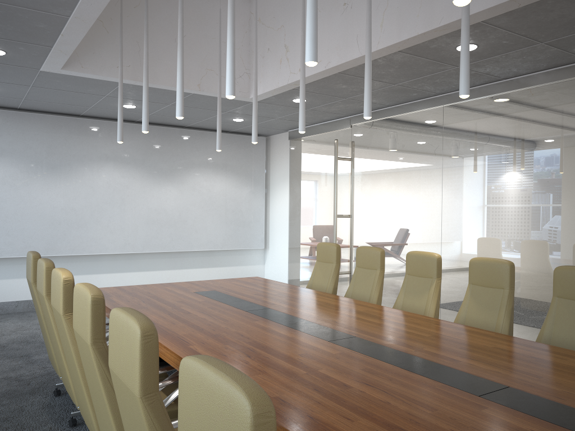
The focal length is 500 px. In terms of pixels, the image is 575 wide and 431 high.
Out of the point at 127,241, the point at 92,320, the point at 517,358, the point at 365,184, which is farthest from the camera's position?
the point at 127,241

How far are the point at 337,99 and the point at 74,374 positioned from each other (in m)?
5.48

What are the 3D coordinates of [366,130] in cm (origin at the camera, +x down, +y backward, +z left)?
(-145, -848, -134)

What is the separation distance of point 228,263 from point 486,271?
707 centimetres

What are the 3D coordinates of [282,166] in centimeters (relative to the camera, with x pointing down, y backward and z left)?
(-106, -1077, 12)

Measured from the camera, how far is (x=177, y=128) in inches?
401

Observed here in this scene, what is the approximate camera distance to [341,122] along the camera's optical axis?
9001 mm

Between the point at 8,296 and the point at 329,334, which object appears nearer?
the point at 329,334

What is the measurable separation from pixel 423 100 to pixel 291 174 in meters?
3.68

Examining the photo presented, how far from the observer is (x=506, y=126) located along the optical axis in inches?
248

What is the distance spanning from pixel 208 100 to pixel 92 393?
5595mm

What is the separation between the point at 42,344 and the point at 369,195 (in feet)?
17.6

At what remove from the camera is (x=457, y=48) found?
5073 millimetres

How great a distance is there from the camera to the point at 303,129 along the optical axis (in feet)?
16.9

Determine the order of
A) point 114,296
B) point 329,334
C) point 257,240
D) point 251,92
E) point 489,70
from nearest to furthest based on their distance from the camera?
point 329,334, point 114,296, point 489,70, point 251,92, point 257,240

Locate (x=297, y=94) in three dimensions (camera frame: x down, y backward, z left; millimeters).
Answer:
(-1753, -7179, -150)

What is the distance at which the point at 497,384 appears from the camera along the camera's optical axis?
2659 mm

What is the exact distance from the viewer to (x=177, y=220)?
998cm

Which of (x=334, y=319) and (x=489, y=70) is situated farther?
(x=489, y=70)

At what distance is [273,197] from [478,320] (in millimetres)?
7000

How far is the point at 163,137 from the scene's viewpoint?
979 centimetres

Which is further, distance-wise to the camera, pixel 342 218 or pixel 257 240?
pixel 257 240

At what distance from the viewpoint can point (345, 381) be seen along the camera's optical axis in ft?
8.80
